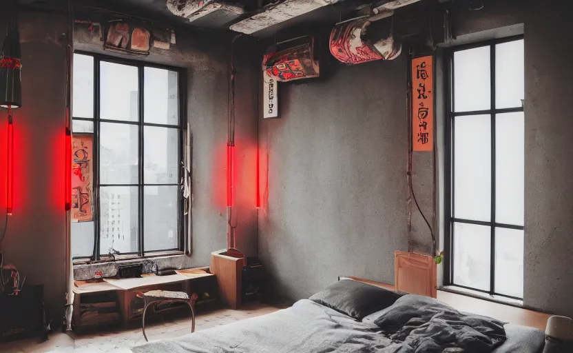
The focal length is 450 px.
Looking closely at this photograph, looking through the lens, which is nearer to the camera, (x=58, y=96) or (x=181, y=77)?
(x=58, y=96)

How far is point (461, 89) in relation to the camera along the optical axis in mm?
4633

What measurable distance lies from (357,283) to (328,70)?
274 cm

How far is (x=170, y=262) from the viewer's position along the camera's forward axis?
6.14 meters

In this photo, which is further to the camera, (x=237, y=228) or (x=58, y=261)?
(x=237, y=228)

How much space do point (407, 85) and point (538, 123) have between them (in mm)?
1387

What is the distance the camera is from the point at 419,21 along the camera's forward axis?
15.2 feet

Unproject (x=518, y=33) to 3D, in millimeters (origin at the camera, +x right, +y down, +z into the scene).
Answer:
(2162, -1333, 4164)

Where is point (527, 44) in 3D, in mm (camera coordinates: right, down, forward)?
(2123, -1163, 3936)

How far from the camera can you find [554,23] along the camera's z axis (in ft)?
12.4

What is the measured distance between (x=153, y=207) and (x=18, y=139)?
6.11 feet

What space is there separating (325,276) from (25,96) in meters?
4.13

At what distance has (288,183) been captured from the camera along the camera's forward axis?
632 cm

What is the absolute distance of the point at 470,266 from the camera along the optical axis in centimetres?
456

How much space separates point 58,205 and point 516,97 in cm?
502

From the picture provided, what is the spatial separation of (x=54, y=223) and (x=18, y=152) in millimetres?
880

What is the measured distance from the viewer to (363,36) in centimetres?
464

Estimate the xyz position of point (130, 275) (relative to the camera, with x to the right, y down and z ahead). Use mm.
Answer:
(-1981, 1255, 5668)

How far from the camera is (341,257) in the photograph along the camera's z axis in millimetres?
5562

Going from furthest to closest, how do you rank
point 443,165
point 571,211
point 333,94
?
point 333,94, point 443,165, point 571,211

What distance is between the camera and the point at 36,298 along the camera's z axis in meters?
4.86

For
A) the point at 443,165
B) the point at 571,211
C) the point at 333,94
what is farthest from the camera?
the point at 333,94

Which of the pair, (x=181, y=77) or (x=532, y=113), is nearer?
(x=532, y=113)
